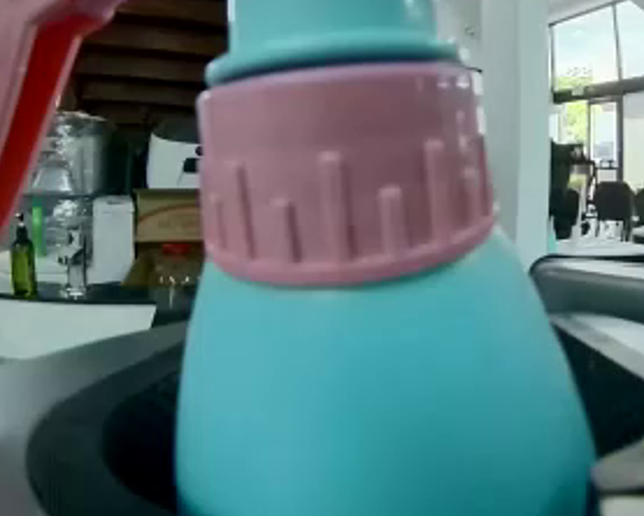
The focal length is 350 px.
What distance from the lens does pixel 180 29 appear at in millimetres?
2054

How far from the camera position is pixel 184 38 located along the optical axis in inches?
81.71

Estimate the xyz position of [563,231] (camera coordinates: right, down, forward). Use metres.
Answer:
(1.557, -0.095, 1.968)

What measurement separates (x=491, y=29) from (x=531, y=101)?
1.328 feet

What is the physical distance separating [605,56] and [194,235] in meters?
7.324

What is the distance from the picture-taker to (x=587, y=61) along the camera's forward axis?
4797 millimetres

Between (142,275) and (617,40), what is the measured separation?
767.1 centimetres

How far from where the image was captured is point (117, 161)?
6.616 ft

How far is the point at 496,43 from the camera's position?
47.12 inches

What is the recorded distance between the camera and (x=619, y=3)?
12.373 ft

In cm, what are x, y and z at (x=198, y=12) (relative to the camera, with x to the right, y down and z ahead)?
(-86.4, -147.5, 186.6)

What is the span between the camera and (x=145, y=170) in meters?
2.514

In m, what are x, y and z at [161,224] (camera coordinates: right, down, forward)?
(-0.701, -0.121, 1.538)

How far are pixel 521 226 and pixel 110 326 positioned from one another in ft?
4.608

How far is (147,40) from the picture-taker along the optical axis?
2.026 metres

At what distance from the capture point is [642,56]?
3758mm

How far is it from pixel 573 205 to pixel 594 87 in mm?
5254
